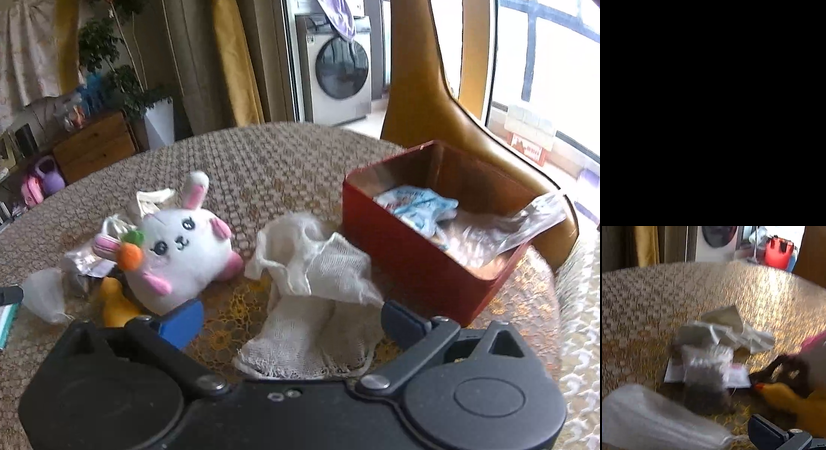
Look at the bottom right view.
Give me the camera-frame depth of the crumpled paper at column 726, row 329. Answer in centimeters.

29.0 centimeters

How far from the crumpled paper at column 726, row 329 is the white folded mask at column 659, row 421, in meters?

0.151 meters

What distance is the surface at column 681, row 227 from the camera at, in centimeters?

142.4 centimeters

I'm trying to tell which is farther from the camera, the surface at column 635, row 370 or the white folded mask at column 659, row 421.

the surface at column 635, row 370

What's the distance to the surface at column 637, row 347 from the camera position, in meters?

0.289 meters

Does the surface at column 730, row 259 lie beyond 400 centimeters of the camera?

no

